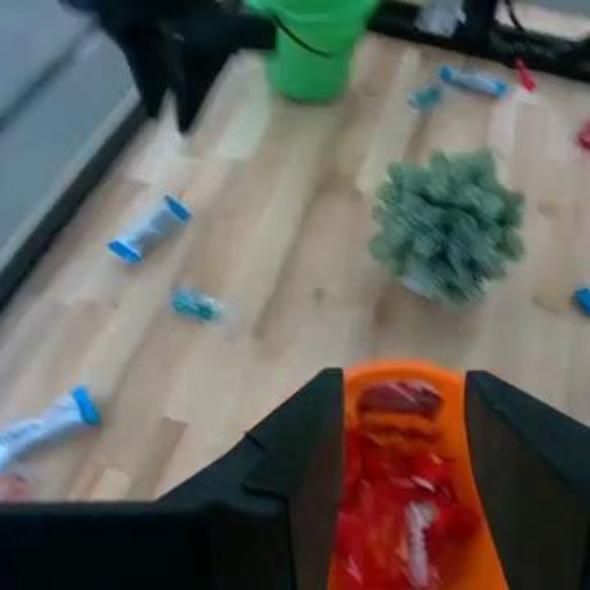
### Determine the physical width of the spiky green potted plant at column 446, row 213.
Around 0.126 meters.

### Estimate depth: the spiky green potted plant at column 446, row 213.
Around 0.454 meters.

